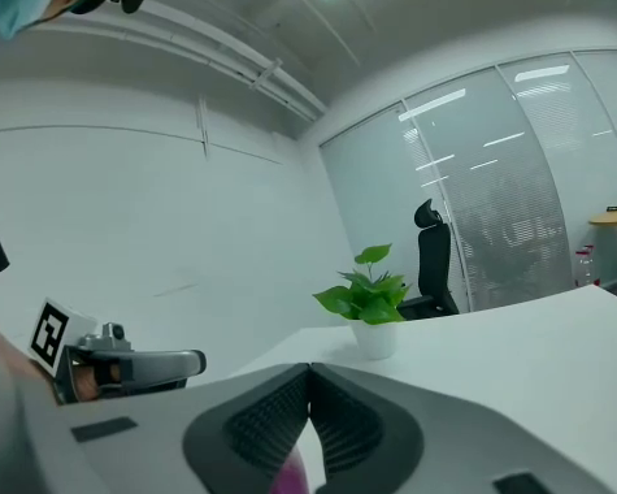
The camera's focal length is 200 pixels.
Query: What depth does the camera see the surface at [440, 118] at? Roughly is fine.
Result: Approx. 158 centimetres
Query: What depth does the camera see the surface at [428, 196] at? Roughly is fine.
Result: Approx. 175 centimetres
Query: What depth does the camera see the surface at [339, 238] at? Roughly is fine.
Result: Approx. 241 centimetres
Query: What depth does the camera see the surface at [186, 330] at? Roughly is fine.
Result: Approx. 94 centimetres
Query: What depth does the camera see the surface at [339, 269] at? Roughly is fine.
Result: Approx. 236 centimetres
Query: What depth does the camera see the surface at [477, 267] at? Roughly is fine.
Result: Approx. 152 centimetres
